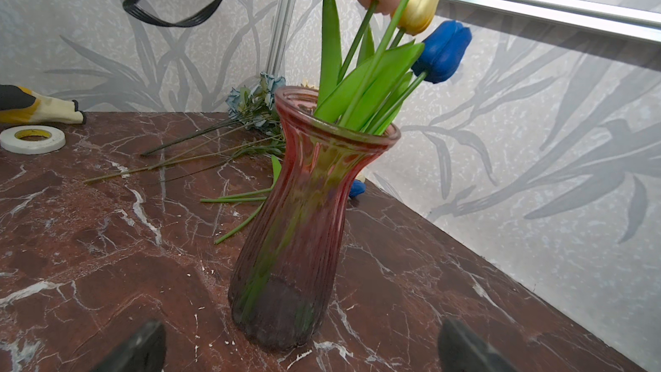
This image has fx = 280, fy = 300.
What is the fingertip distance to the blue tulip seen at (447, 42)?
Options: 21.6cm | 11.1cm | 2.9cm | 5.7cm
21.6cm
